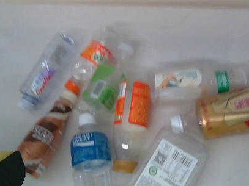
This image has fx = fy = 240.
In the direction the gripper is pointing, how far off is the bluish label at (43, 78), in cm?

~35.8 cm.

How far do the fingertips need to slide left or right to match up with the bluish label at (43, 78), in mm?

Left 192 mm.

